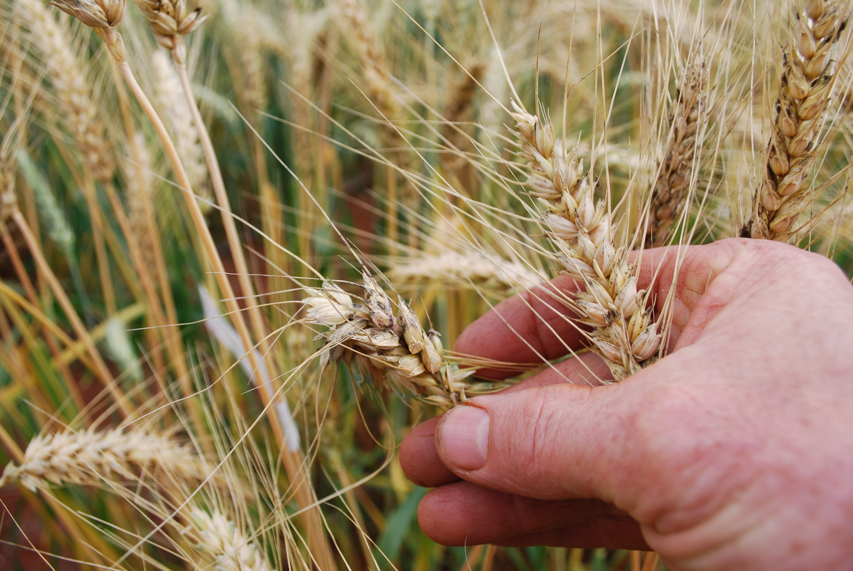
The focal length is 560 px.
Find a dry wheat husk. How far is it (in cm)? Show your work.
Location: (588, 250)
Endpoints: (514, 104), (640, 368)
Size in pixels = sqrt((640 - 514)**2 + (368 - 104)**2) = 293 px
Actual size ~ 8.0 cm
Distance = focal length * actual size / size in pixels = 560 * 8.0 / 293 = 15.3 cm
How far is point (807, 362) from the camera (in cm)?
11.9
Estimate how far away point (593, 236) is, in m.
0.155
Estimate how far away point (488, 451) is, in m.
0.165
